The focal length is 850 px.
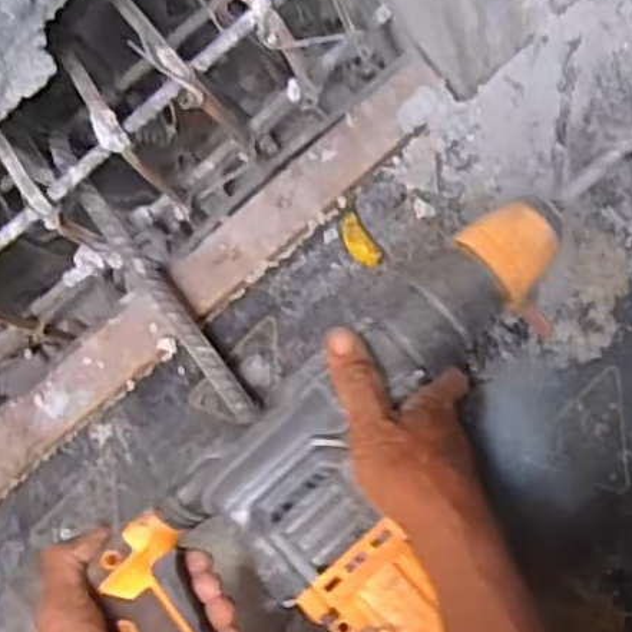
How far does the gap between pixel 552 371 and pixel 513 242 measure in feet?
0.470

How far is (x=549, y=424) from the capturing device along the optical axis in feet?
1.981

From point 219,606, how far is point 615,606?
0.283 m

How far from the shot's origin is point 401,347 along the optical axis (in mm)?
495

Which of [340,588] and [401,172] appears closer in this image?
[340,588]

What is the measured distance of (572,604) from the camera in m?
0.578

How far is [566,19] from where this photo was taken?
0.642m

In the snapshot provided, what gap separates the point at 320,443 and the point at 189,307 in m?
0.245

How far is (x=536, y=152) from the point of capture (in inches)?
25.09

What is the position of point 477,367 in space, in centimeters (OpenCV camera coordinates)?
(12.1, 3.9, 62.0)

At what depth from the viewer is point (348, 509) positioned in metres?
0.469

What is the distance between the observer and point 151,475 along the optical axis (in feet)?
2.231

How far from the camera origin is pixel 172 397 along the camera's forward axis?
0.683m

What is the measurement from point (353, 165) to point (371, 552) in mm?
326

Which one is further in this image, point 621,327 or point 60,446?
point 60,446

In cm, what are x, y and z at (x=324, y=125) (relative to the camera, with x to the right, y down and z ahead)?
(0.9, -14.7, 68.9)

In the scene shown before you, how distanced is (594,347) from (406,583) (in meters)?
0.246

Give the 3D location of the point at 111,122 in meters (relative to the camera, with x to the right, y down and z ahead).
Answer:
(-0.138, -0.130, 0.620)

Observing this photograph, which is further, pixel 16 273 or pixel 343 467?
pixel 16 273

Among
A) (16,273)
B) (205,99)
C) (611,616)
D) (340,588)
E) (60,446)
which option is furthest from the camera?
(16,273)

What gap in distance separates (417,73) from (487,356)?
226 millimetres

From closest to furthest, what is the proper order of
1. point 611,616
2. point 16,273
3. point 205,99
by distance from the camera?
1. point 611,616
2. point 205,99
3. point 16,273

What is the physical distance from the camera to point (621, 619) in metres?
0.570
